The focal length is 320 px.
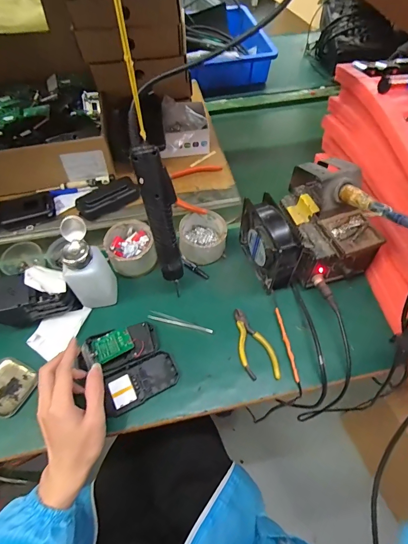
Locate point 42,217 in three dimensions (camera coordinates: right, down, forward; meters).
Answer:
(-0.275, -0.094, 0.552)

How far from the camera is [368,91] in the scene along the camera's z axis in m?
0.503

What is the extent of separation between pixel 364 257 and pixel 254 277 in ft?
0.597

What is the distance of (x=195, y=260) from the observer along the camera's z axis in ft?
1.873

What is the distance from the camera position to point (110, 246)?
544 millimetres

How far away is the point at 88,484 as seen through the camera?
577 mm

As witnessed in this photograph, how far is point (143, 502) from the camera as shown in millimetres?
525

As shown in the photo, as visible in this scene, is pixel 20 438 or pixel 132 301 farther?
pixel 132 301

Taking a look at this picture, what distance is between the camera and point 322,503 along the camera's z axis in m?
0.921

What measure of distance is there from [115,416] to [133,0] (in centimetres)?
65.2

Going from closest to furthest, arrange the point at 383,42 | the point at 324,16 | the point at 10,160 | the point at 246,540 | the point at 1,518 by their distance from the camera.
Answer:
the point at 1,518 < the point at 246,540 < the point at 10,160 < the point at 383,42 < the point at 324,16

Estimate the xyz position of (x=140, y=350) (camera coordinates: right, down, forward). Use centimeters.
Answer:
(-9.4, 11.6, 47.9)

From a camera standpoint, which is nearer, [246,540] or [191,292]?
[246,540]

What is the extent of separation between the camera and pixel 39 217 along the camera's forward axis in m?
0.551

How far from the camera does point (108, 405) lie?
1.447 ft

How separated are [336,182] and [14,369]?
53.9cm

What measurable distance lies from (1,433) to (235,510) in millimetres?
331

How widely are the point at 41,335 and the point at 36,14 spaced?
0.406 metres

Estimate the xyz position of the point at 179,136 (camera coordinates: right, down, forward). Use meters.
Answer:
(-0.044, -0.247, 0.587)

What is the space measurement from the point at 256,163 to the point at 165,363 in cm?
45.9

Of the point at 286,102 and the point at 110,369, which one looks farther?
the point at 286,102

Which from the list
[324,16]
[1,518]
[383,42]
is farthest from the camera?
[324,16]

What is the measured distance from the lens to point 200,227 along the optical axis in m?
0.606
